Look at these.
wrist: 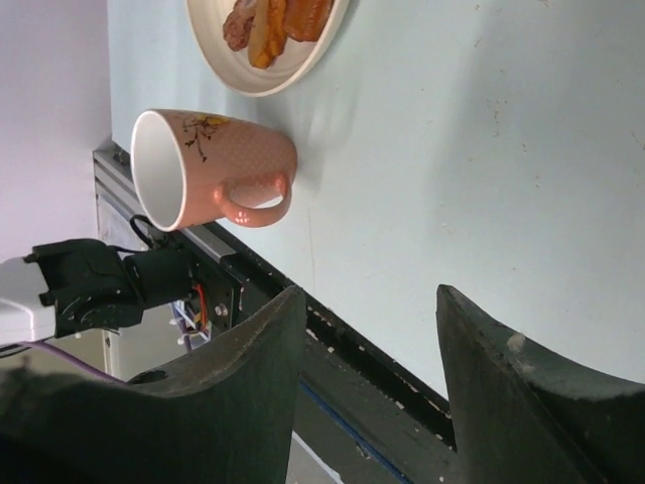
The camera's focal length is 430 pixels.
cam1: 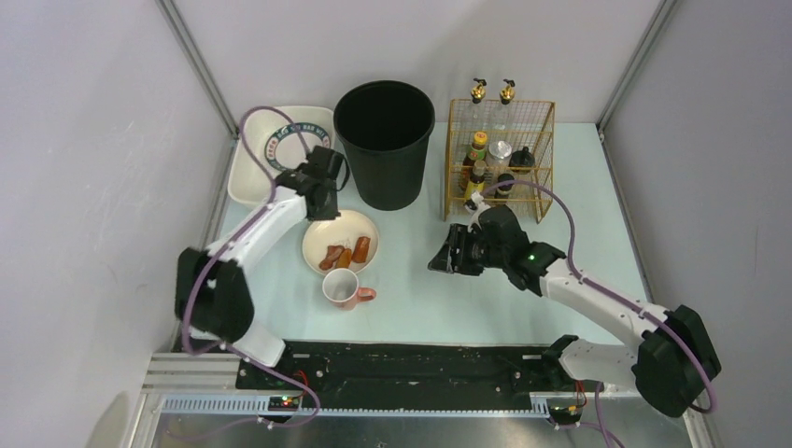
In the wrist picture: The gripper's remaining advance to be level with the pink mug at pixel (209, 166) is 13.4 cm.
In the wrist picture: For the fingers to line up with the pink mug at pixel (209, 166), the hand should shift 10.5 cm left.
